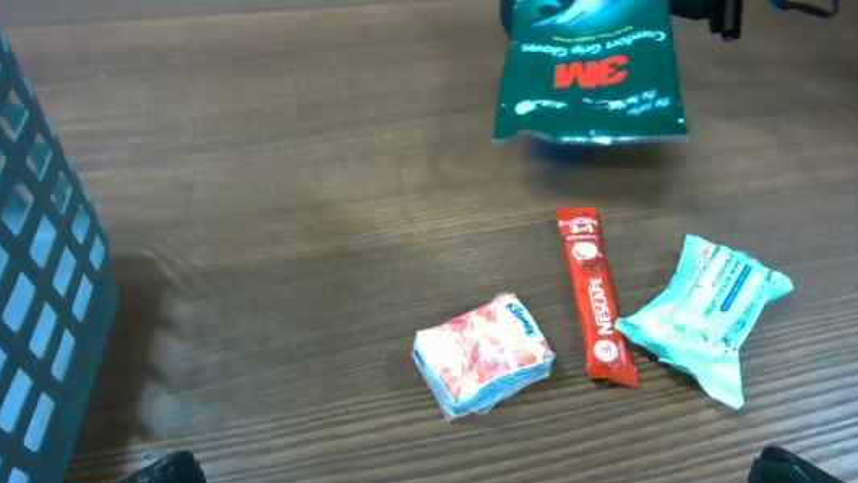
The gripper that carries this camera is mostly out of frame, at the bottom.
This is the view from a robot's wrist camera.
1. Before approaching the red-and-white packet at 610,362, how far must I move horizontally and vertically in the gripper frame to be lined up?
right 8.0 cm, then down 10.8 cm
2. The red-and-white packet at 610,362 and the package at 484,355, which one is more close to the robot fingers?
the package
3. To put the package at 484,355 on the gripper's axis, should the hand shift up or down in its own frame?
down
